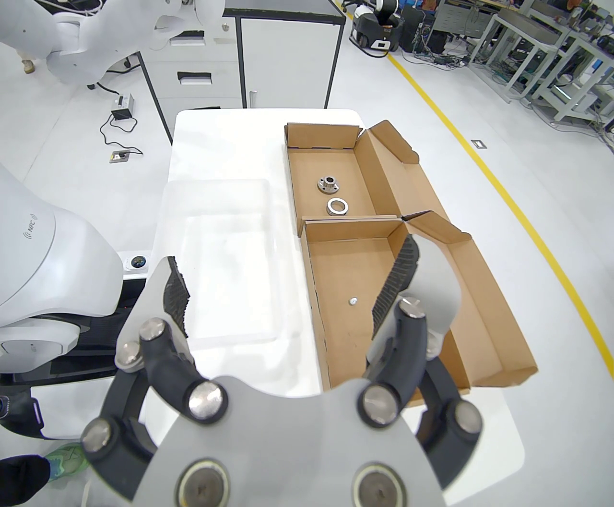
Please estimate how far the spot at (404, 144) lies from the spot at (438, 105).
A: 1155 millimetres B: 2346 millimetres
B
Please estimate how far the spot at (114, 136) lies from the cardboard box near (346, 259).
A: 2096 millimetres B: 4137 millimetres C: 1062 millimetres D: 8165 millimetres
A
Please estimate how far the spot at (528, 178) lies from the spot at (479, 306).
A: 2208 millimetres B: 1178 millimetres
A
Please estimate how far the spot at (206, 184) lies from the spot at (504, 252).
A: 2612 millimetres B: 1826 millimetres
B
The cardboard box near (346, 259) or the spot at (438, 105): which one is nearer the camera?
A: the spot at (438, 105) B: the cardboard box near (346, 259)
B
Which is closest to the camera between the spot at (479, 306) and the spot at (114, 136)?
A: the spot at (114, 136) B: the spot at (479, 306)
B
Tell me the distance from the viewpoint to the spot at (528, 178).
A: 1856 millimetres B: 2944 millimetres C: 4669 millimetres
A
